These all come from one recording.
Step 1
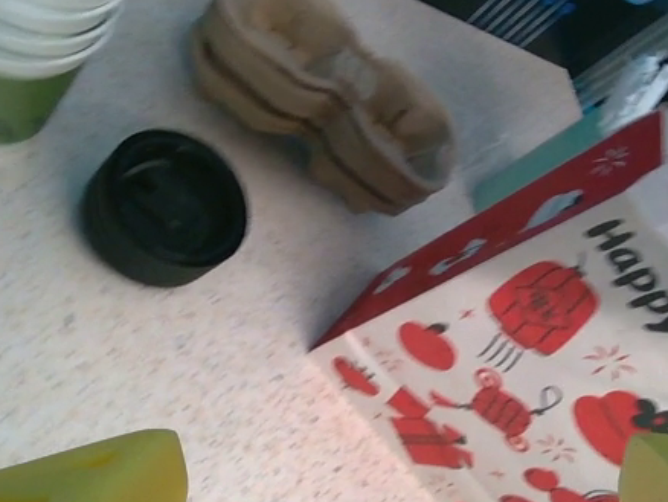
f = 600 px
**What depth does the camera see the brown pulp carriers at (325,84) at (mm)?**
That's 408 millimeters.

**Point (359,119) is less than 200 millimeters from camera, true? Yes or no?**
no

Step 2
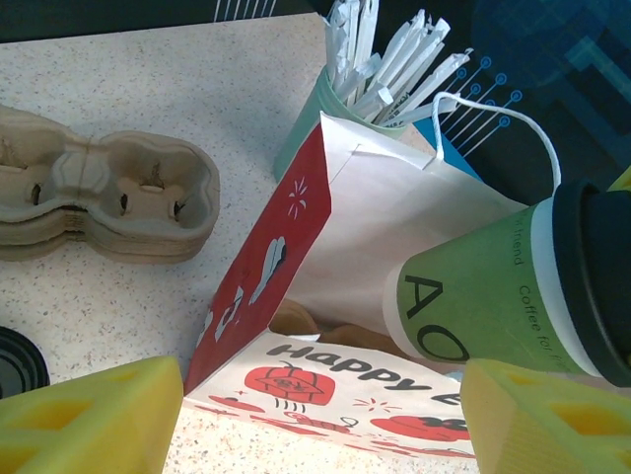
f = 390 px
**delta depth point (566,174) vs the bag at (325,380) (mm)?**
Estimated 430 millimeters.

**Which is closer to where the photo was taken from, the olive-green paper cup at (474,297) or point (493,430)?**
Point (493,430) is closest.

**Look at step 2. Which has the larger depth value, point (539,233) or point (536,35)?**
That's point (536,35).

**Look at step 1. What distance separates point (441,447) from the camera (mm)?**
The depth is 406 millimeters.

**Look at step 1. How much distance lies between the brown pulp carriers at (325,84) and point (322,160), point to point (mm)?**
About 62 millimeters.

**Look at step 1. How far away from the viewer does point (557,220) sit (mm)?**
It's 267 millimeters away.

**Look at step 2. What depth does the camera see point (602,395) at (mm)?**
The camera is 69 millimeters from point (602,395).

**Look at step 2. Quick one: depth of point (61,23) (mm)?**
I'd say 443 millimeters.

